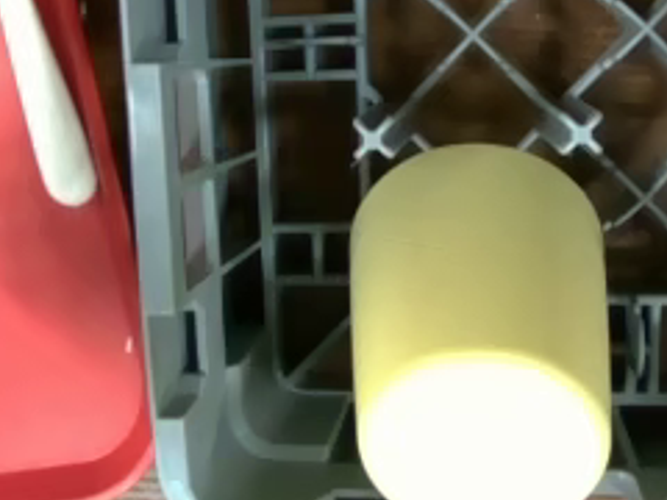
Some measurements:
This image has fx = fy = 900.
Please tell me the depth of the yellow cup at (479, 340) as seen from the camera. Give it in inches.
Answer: 7.7 in.
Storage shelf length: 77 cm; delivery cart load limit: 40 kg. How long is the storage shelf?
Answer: 77 cm
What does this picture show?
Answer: It shows a pale yellow cup-shaped object in a grey plastic rack or crate, with a red tray-like object to the left.
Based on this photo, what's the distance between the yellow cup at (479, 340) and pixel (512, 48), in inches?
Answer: 5.5 in.
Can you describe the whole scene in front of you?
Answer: I'm looking down at a grey plastic rack or crate with an open lattice base, and a pale yellow cup-like object is in it with a very brightly lit end. To the left is a red tray-like object with a long white rounded item on it. A dark brown surface shows through the gaps in the rack.
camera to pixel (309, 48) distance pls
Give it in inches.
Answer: 12.2 in.
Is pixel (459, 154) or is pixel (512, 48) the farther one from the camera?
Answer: Pixel (512, 48).
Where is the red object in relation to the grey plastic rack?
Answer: The red object is next to the rack, on its left.
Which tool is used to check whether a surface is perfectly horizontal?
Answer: A spirit level
